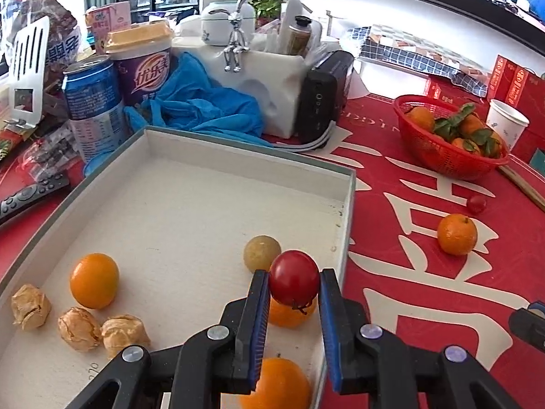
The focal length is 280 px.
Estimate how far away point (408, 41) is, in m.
1.269
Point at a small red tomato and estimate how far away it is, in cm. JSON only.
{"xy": [293, 274], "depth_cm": 11.0}
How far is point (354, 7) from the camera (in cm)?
143.2
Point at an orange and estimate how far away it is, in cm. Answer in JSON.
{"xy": [280, 399], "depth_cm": 10.3}
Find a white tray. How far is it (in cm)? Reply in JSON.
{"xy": [175, 206], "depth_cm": 22.0}
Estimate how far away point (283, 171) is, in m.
0.242
